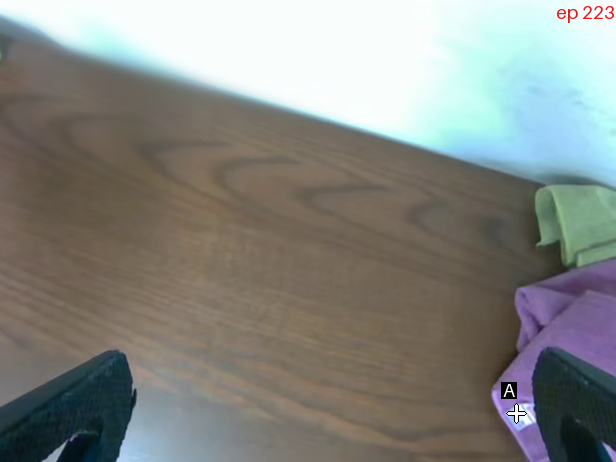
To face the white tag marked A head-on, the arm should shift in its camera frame down.
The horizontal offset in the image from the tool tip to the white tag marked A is 19 cm to the right.
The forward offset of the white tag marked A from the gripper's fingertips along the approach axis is 24 cm.
